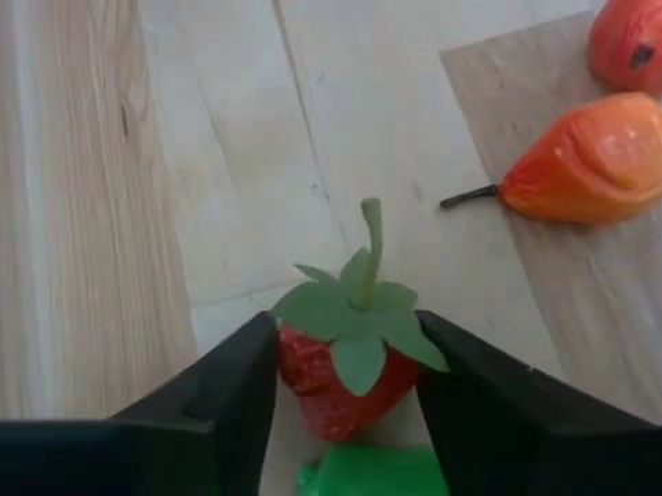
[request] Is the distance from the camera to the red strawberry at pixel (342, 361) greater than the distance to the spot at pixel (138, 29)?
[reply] no
